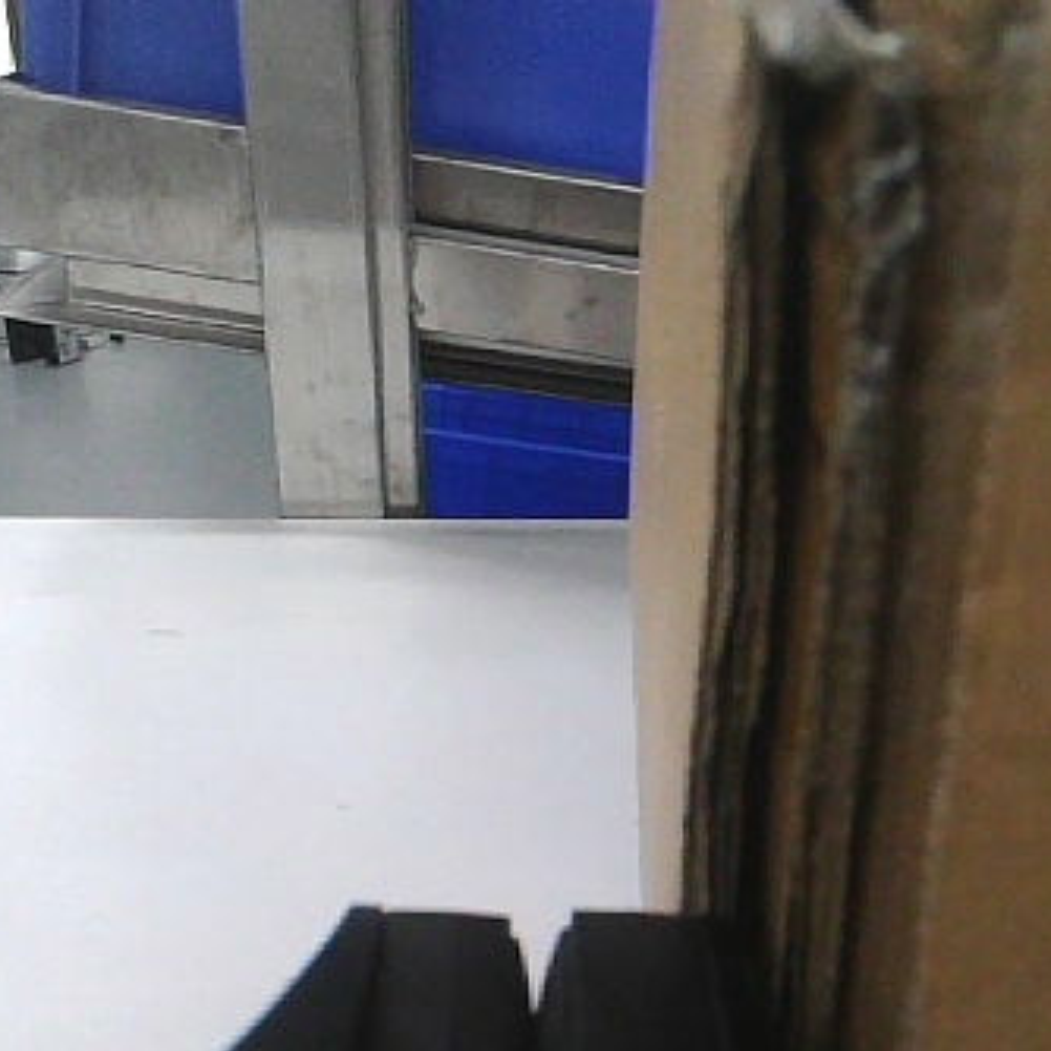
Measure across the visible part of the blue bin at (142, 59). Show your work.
Actual size ≈ 9.4 cm
Opposite edges: (23, 59), (237, 59)
Size in pixels = 237 - 23 = 214 px
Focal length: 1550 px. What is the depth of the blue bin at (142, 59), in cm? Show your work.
Distance from the camera = focal length · actual size / size in pixels = 1550 · 9.4 / 214 = 68.1 cm
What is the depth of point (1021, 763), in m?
0.086
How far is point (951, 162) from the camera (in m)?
0.075
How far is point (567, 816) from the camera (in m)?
0.503
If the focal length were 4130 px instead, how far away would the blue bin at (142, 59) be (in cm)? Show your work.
Distance from the camera = focal length · actual size / size in pixels = 4130 · 9.4 / 214 = 181.4 cm
